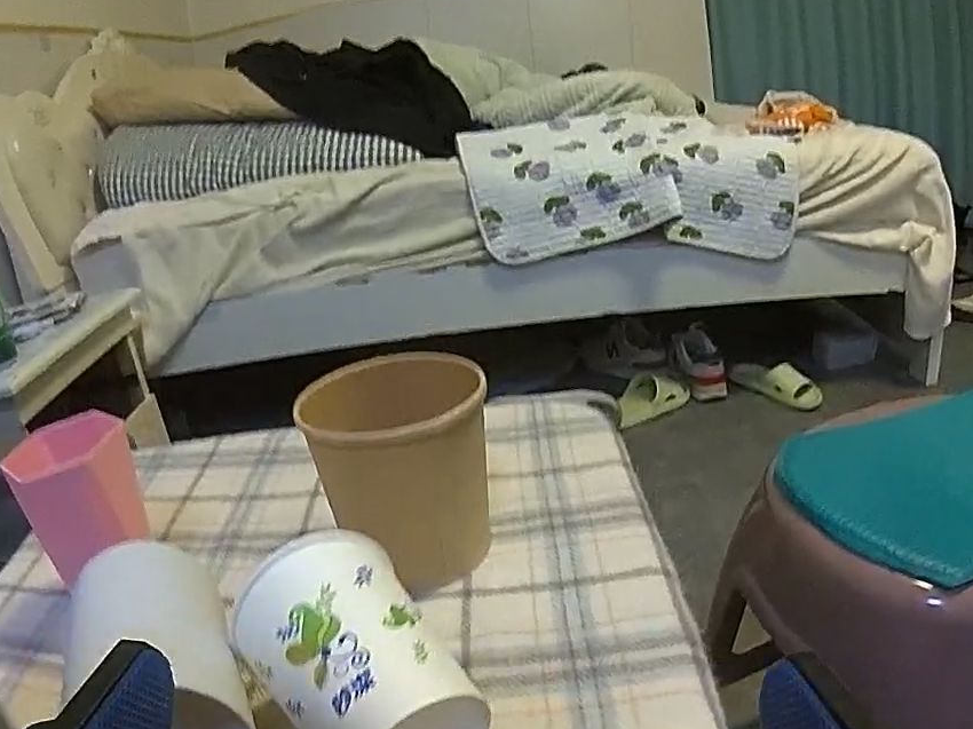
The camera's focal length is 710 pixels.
Hauling the white cup at <156, 603> over to the brown paper cup at <397, 468>, which side of the white cup at <156, 603> is the leading side, right or left?
right
If the camera pans left, will the pink cup at <77, 491> drift toward the middle of the frame?
yes
For someone facing the lens head-on, which arm, left or right, would have to reach across their body to touch the white cup at <156, 603>?
left
Is pulling the printed paper cup at <357, 674> to the right in the photo a way to move it away from the pink cup at <77, 491>?
yes
